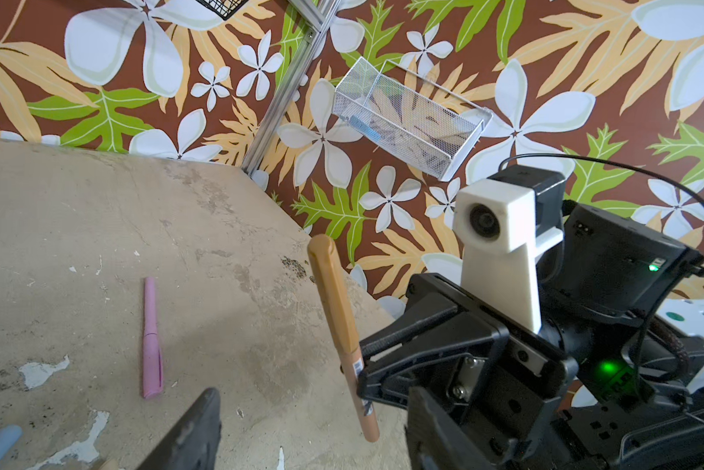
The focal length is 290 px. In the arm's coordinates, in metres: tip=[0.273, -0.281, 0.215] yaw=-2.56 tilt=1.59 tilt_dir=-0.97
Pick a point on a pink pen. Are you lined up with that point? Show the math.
Pink pen: pixel (153, 363)
Going straight down, the gripper lands: below the picture
Offset right in the picture ≈ -0.060 m
Offset up in the picture ≈ 0.139 m
Picture right, in the arm's axes = (cos(yaw), sin(yaw)) = (cos(-2.56), sin(-2.56)) = (-0.836, -0.549)
Picture up, in the arm's axes = (-sin(yaw), cos(yaw)) = (0.549, -0.836)
Move = offset right × picture right + offset up × picture up = -0.060 × (-0.836, -0.549) + 0.139 × (0.549, -0.836) = (0.126, -0.083) m
New position = tip + move = (0.273, -0.281) + (0.126, -0.083) = (0.399, -0.364) m
Length of the move = √(0.126² + (-0.083)²) = 0.151 m
Lined up (within 0.02 m)? 0.151 ≥ 0.02, so no
